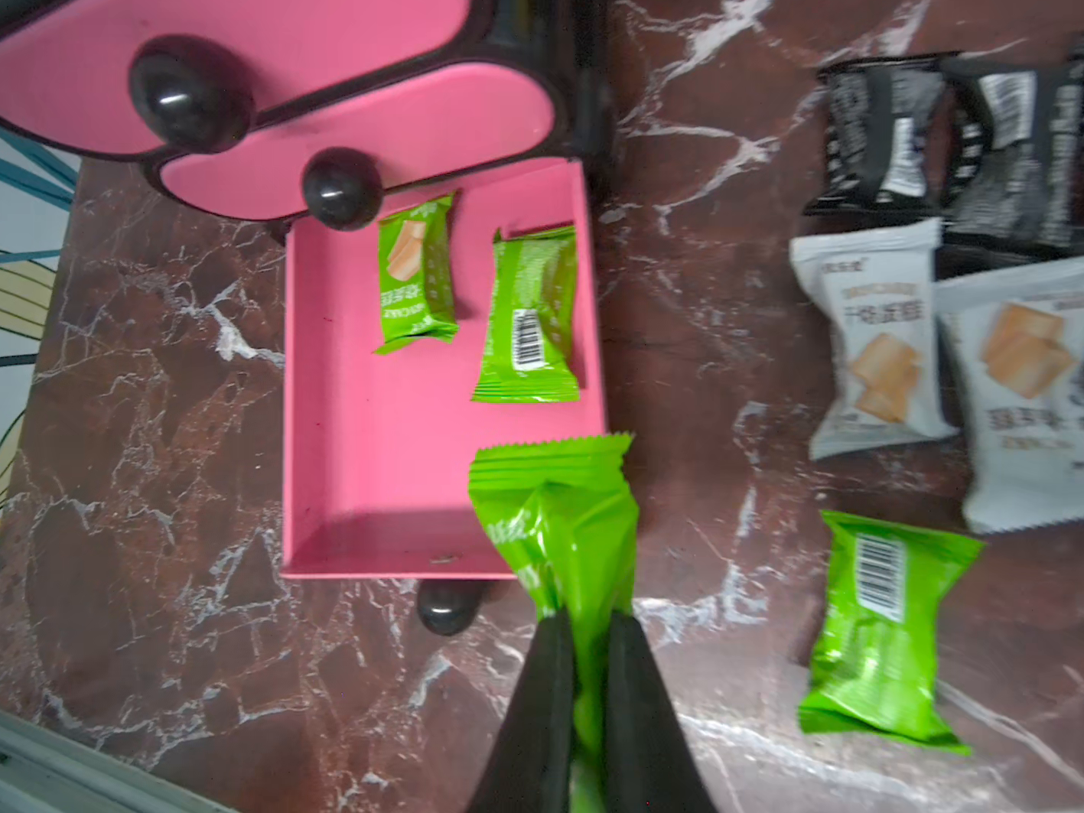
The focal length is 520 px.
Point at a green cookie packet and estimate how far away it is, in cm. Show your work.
Pixel: (416, 290)
Opposite edges: (414, 207), (416, 339)
Span in pixels = √((416 - 414)² + (339 - 207)²) = 132 px
Physical span ≈ 6.7 cm
Depth = focal length · physical span / span in pixels = 520 · 6.7 / 132 = 26.4 cm
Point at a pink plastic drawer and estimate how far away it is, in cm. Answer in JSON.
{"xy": [385, 424], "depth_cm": 28.5}
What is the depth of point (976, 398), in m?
0.19
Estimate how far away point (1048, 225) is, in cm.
19.0
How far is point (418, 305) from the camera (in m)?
0.26
